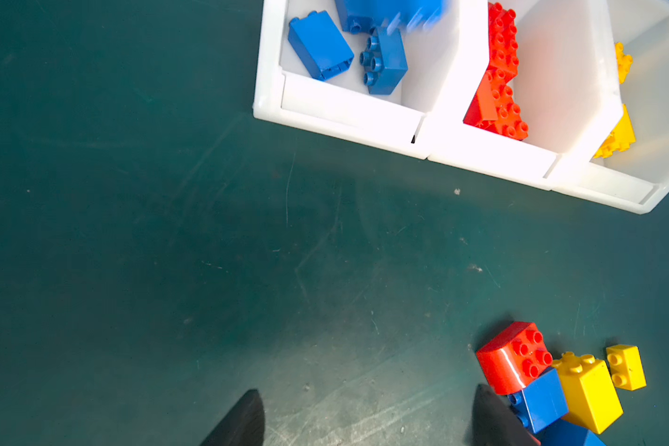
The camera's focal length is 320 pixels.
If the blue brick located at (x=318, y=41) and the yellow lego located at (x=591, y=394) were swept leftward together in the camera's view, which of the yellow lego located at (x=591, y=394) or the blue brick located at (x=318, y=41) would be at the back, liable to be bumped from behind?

the yellow lego

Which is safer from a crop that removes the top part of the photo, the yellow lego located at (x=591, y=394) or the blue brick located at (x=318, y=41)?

the yellow lego

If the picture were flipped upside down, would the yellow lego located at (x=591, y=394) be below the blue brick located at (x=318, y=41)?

no

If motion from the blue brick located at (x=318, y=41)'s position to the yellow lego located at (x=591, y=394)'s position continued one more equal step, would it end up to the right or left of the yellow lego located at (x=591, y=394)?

right

